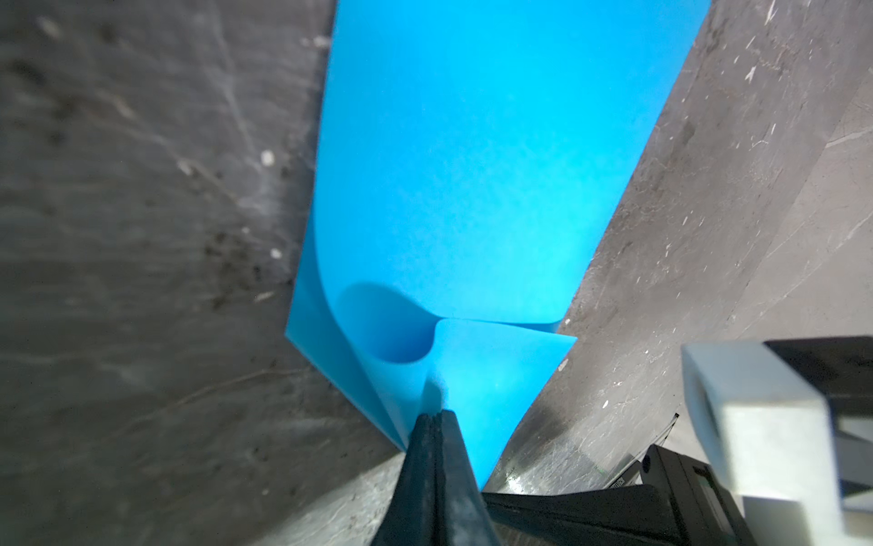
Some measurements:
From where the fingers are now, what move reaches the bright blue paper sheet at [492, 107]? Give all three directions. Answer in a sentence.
To touch the bright blue paper sheet at [492, 107], the robot must shift its gripper 0.013m to the right, 0.085m up and 0.012m forward.
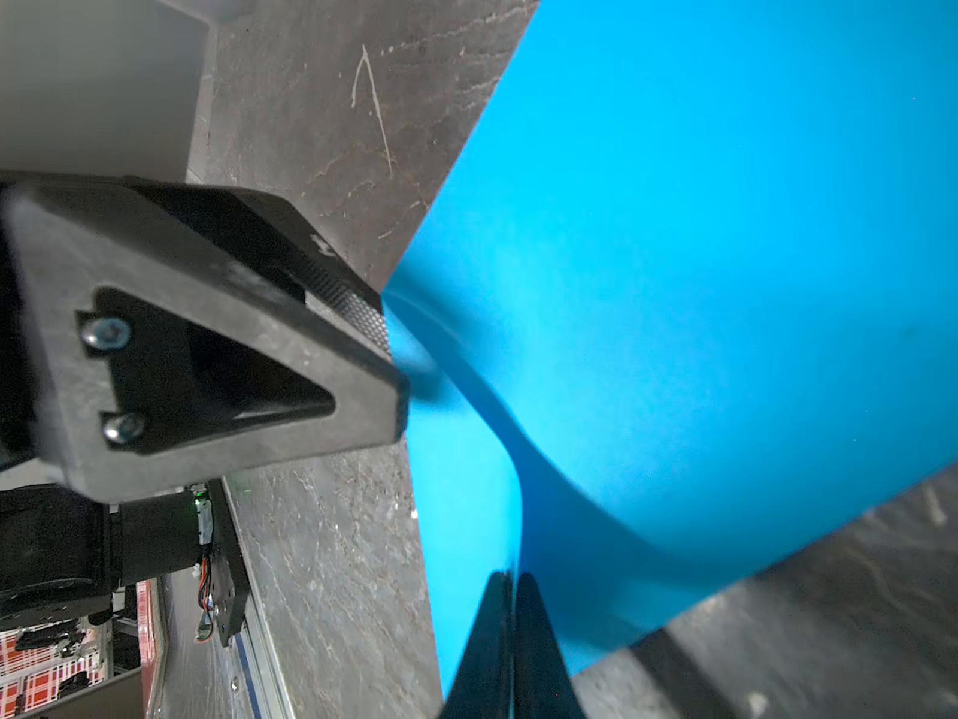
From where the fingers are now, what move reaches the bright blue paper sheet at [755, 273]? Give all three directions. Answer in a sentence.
To touch the bright blue paper sheet at [755, 273], the robot must shift its gripper 0.044m to the right, 0.069m up and 0.007m forward.
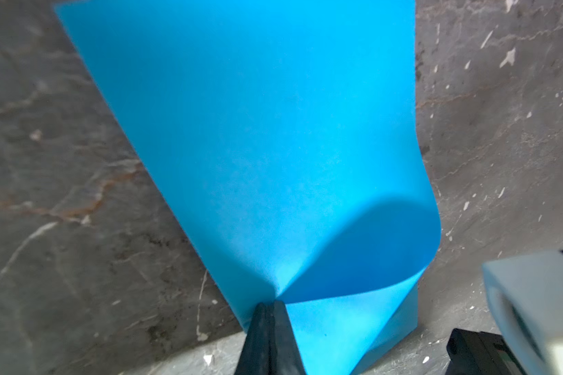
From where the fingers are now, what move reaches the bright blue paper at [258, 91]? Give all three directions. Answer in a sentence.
To touch the bright blue paper at [258, 91], the robot must shift its gripper 0.003m to the left, 0.081m up and 0.012m forward.
